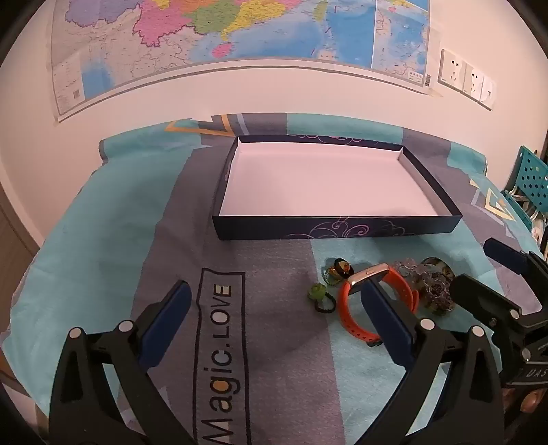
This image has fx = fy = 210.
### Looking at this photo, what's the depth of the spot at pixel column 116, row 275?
Around 0.165 m.

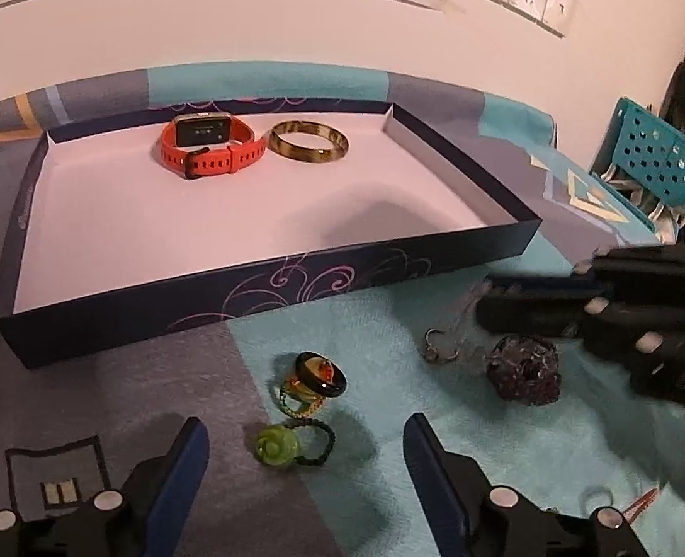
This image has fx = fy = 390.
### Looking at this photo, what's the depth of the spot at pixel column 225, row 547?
Around 0.094 m.

